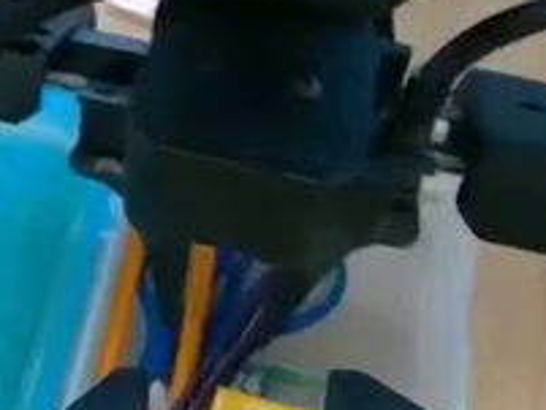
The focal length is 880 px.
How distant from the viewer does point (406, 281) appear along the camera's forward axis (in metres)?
0.357

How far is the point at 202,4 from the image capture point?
191mm

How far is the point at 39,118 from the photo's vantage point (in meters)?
0.355

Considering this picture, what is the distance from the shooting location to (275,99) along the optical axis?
183 millimetres

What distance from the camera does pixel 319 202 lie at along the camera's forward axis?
180mm

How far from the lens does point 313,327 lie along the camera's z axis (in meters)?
0.343

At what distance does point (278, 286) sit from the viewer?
28.2cm

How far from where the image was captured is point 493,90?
252 mm

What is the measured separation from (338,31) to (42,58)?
0.081 meters

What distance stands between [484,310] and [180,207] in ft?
0.673

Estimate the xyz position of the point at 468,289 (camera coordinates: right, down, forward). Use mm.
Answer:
(76, 34, 362)

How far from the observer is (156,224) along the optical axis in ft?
0.639

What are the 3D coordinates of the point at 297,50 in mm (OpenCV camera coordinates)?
(4, -32, 189)

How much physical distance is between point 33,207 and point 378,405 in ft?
0.902

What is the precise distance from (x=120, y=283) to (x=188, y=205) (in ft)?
0.500

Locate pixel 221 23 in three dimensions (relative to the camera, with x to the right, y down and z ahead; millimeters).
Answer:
(-12, -38, 189)
